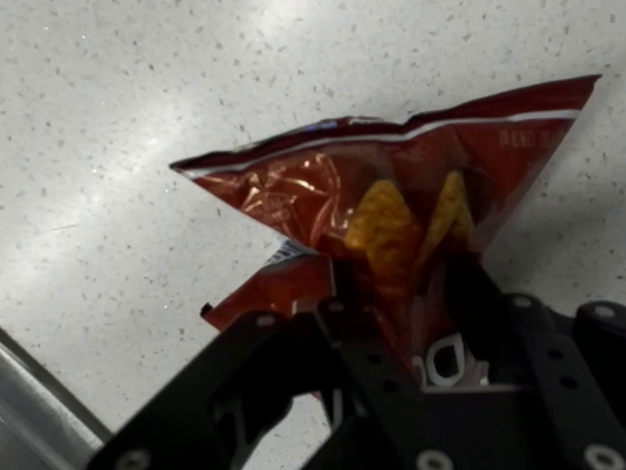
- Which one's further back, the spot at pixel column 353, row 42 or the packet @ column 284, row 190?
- Given the spot at pixel column 353, row 42 and the packet @ column 284, row 190, the farther one from the lens is the spot at pixel column 353, row 42.
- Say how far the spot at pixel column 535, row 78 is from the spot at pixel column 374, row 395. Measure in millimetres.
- distance from the spot at pixel column 535, row 78 to the spot at pixel column 374, row 395 is roughly 161 mm
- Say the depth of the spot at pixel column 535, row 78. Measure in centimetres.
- The camera is separated from the spot at pixel column 535, row 78 by 19.1 cm.
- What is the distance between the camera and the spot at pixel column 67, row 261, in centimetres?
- The spot at pixel column 67, row 261 sits 23.6 cm from the camera.
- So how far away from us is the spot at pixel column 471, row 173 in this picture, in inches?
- The spot at pixel column 471, row 173 appears at a camera distance of 5.6 in.
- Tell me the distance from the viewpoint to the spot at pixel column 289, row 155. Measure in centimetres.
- The z-distance from the camera to the spot at pixel column 289, row 155 is 13.5 cm.
